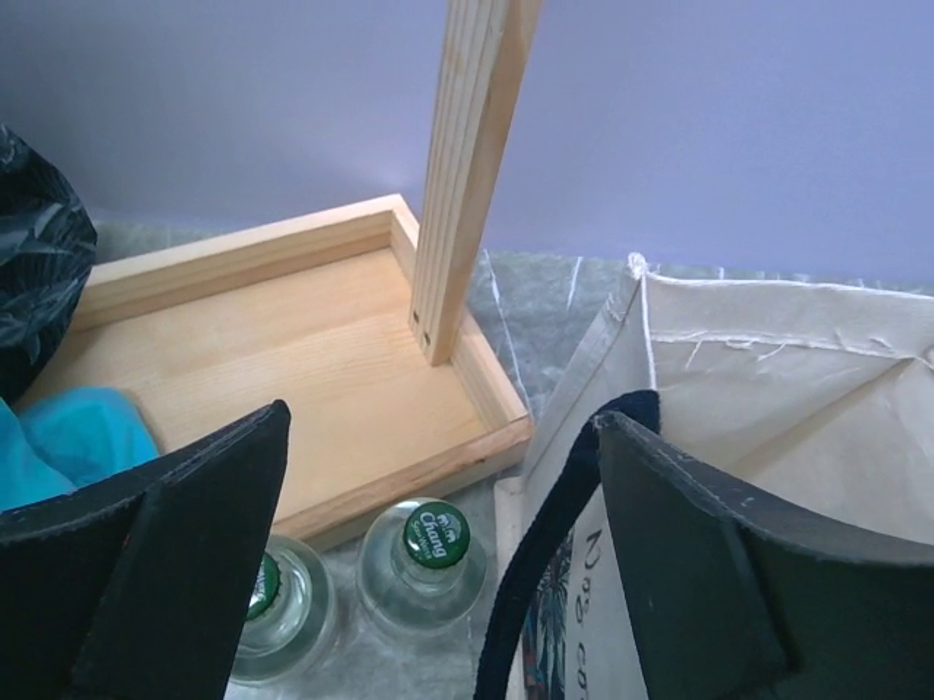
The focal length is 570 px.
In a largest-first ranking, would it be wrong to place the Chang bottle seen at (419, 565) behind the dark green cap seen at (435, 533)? Yes
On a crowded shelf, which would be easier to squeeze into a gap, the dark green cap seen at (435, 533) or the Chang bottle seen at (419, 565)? The dark green cap
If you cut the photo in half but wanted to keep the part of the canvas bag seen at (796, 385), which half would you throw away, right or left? Left
